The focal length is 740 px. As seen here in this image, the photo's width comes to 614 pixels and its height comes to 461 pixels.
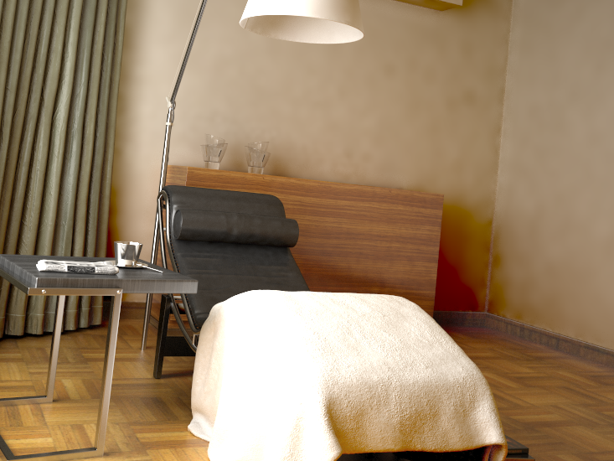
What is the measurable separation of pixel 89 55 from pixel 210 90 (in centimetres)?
90

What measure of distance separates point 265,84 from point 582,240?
219 cm

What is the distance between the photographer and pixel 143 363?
3.37 meters

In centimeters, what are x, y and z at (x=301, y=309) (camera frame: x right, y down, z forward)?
(-2, 24, 228)

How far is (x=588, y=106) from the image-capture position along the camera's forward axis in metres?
4.67

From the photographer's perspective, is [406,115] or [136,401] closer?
[136,401]

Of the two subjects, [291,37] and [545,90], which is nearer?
[291,37]

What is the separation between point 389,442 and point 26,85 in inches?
90.2

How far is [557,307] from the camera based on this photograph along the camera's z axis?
4851 millimetres

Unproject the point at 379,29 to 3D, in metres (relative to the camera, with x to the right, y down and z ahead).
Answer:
(0.49, -1.34, 4.84)

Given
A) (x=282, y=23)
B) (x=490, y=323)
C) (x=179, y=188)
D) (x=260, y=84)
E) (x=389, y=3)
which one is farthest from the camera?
(x=490, y=323)

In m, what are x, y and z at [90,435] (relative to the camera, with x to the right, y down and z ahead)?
(-0.69, 0.64, 2.43)

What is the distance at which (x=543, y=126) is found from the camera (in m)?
5.01

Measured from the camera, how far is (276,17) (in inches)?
109

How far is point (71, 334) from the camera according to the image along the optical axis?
376 cm

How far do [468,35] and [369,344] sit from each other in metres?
3.56

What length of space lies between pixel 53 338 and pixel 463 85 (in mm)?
3508

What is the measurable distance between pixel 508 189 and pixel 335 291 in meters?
1.69

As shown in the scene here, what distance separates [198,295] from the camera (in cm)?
296

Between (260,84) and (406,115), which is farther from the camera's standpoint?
(406,115)

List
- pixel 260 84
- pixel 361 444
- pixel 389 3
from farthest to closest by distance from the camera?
1. pixel 389 3
2. pixel 260 84
3. pixel 361 444

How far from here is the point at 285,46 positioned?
4.55 m

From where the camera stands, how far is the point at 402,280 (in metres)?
4.57
